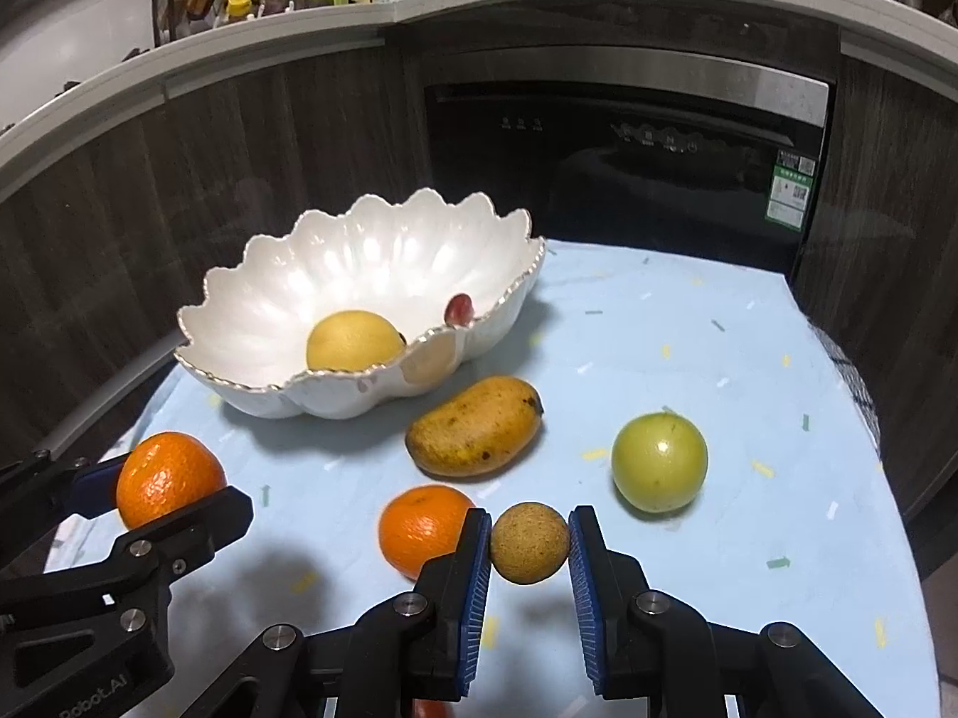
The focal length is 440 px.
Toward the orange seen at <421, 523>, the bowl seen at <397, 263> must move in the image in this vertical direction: down.
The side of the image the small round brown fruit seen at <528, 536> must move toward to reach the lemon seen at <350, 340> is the left.
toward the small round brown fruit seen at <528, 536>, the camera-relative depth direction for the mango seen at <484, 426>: closer
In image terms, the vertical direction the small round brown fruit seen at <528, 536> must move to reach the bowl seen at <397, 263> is up.
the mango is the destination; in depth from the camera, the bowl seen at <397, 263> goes closer
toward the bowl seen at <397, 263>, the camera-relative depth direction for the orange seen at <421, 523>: farther
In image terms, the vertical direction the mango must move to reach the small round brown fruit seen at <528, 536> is down.
